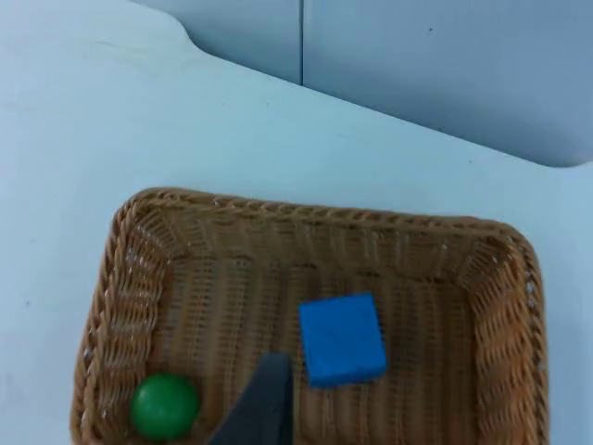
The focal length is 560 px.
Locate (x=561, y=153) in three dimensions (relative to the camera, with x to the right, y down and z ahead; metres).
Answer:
(0.238, -0.077, 0.512)

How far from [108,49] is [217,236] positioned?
9.59 inches

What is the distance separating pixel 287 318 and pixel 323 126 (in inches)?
7.25

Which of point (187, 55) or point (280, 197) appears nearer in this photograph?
point (280, 197)

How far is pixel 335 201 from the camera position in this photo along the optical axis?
1.576 feet

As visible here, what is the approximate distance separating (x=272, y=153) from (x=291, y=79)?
11.6cm

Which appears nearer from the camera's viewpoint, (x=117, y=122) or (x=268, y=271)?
(x=268, y=271)

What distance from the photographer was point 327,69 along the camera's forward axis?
0.540 meters

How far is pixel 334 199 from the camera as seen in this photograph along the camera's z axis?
18.95 inches

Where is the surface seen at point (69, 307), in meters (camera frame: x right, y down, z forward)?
(-0.177, 0.054, 0.447)

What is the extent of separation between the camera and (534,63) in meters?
0.434

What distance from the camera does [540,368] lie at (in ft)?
1.176

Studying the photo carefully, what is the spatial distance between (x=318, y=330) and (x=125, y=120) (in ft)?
0.928

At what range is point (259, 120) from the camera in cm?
51.5

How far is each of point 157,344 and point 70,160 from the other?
190 mm

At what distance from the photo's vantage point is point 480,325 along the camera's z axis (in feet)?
1.364

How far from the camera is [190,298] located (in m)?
0.441

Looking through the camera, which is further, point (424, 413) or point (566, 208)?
point (566, 208)

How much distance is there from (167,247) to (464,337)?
0.237 m

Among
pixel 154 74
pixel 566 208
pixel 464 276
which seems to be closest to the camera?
pixel 464 276

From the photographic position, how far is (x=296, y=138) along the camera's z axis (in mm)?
506

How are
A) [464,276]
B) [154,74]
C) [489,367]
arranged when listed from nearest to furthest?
[489,367]
[464,276]
[154,74]

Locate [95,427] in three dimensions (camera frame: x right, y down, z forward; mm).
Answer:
(-125, 119, 358)
